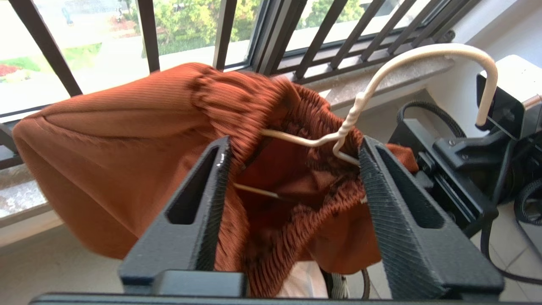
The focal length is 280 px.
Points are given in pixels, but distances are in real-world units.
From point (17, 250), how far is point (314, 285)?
81.0 centimetres

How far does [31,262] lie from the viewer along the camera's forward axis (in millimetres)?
752

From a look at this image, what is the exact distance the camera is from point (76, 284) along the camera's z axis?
0.76m

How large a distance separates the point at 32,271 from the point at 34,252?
5.0cm

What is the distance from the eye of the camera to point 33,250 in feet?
2.50

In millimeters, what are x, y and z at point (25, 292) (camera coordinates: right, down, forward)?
(-650, 360, 726)

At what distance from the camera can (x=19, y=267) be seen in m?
0.74

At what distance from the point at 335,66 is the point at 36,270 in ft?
3.37

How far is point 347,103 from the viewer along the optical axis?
90.6cm

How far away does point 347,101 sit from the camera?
90.3 cm

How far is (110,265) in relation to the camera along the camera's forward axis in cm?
80.2

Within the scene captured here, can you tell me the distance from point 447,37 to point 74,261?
1547 mm

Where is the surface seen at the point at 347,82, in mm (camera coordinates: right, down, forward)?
(259, -248, 917)

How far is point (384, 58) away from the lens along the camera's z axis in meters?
0.95
